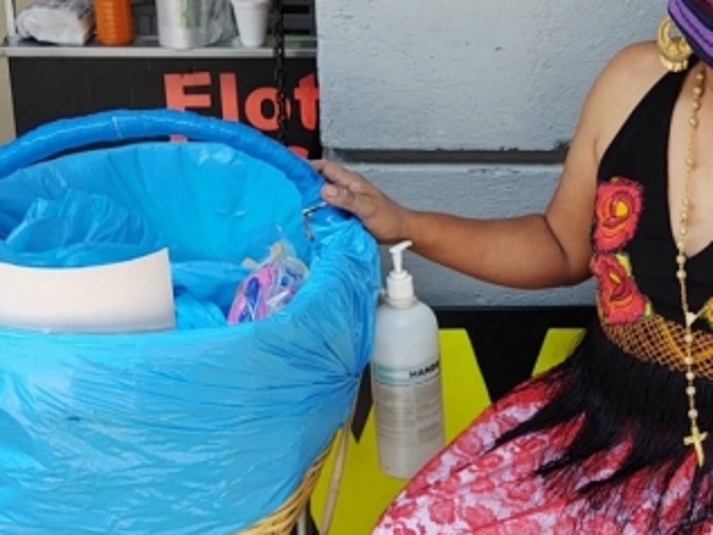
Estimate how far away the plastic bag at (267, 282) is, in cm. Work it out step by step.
Edges: (226, 319), (308, 269)
Actual size ≈ 12.7 cm
Apparent size = √((308 − 226)² + (319 − 269)²) = 96 px
Focal length ≈ 1270 px
Depth = focal length × actual size ÷ apparent size = 1270 × 12.7 ÷ 96 = 168.0 cm
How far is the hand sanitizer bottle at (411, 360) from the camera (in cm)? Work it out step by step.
Edges: (396, 243), (413, 475)
Actual size ≈ 34.1 cm
Apparent size = √((413 − 396)² + (475 − 243)²) = 233 px
Depth = focal length × actual size ÷ apparent size = 1270 × 34.1 ÷ 233 = 185.9 cm
